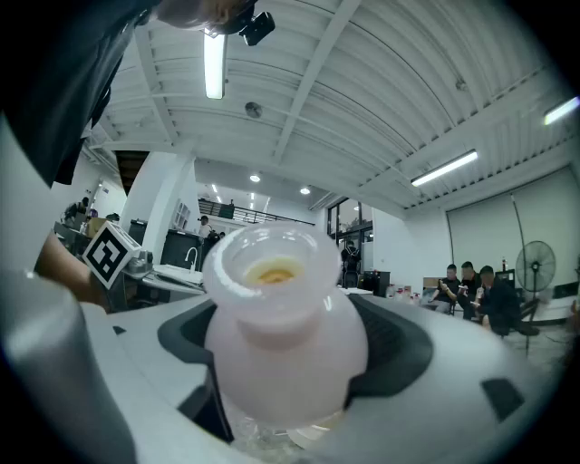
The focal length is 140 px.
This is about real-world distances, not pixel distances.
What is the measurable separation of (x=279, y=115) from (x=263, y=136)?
0.452 m

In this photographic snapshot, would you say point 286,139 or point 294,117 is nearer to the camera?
point 294,117

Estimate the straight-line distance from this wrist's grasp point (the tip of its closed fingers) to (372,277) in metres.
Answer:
3.975

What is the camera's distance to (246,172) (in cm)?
698.9

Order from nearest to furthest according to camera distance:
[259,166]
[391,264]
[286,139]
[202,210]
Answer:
[286,139] < [259,166] < [391,264] < [202,210]

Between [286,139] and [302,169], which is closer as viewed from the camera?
[286,139]

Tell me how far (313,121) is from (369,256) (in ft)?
15.331

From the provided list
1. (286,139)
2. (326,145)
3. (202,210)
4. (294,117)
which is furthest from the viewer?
(202,210)

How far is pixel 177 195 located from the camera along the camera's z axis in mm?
1710

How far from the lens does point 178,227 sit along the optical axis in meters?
2.845

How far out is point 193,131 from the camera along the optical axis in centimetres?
164.7

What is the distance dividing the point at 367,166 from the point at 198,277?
9.904ft

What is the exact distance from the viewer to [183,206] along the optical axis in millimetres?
3022

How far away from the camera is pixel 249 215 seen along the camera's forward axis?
770.2 cm

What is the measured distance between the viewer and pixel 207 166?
21.429 feet

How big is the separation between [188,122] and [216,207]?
637.4 centimetres

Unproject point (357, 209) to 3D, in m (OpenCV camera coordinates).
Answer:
(2.992, -0.860, 5.730)

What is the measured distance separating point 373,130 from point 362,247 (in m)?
4.408

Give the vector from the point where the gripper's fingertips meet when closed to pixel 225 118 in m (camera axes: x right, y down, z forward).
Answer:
(-0.903, -1.593, 1.373)

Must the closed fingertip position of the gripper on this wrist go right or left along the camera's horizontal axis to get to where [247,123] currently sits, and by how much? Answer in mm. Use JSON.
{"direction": "left", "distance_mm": 593}

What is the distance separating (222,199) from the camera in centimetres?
755.3

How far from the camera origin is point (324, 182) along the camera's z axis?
2407 millimetres

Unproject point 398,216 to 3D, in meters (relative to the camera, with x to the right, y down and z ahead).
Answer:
(2.886, -0.345, 3.104)

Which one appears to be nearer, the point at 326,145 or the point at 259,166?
the point at 326,145

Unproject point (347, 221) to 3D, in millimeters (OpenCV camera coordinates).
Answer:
(2714, -354, 6235)

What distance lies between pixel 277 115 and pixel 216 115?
873mm

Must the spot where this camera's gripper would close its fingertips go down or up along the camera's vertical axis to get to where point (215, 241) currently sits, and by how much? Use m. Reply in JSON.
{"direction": "down", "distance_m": 0.162}
